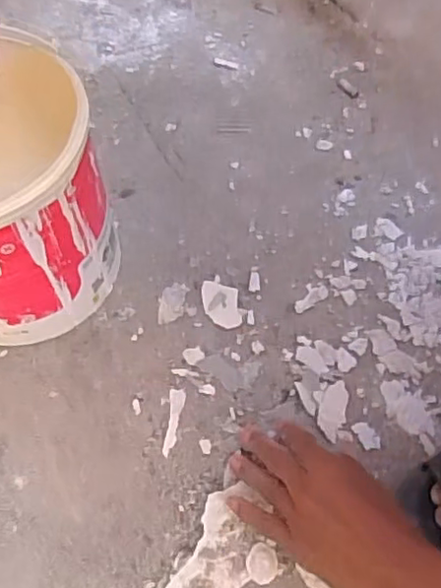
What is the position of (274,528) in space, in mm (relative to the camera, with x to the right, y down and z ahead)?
(37, 163, 446)

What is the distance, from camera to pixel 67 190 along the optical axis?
448mm

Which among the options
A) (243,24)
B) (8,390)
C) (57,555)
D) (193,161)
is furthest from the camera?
(243,24)

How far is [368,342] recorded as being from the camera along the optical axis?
556 millimetres

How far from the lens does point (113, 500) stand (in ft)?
1.639

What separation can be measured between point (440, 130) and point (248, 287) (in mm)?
300

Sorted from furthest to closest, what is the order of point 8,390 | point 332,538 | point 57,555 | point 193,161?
point 193,161, point 8,390, point 57,555, point 332,538

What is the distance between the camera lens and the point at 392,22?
0.780 meters

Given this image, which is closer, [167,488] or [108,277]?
[167,488]

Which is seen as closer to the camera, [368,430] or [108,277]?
[368,430]

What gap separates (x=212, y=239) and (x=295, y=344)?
5.15 inches

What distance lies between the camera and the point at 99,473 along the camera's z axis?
51.0 cm

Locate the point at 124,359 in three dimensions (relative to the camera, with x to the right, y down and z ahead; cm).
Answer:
(-8.3, 5.7, 55.6)

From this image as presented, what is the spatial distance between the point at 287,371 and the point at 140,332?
13.4 cm

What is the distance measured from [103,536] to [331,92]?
1.760 feet

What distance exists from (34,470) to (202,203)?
0.954 ft

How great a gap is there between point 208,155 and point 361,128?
17.9 centimetres

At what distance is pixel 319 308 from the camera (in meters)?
0.573

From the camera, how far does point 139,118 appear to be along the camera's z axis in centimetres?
69.1

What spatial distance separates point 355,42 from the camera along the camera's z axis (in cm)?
77.9

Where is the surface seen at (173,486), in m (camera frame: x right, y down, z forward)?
(-0.037, 0.152, 0.505)

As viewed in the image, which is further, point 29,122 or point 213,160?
point 213,160

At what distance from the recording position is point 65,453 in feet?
1.697
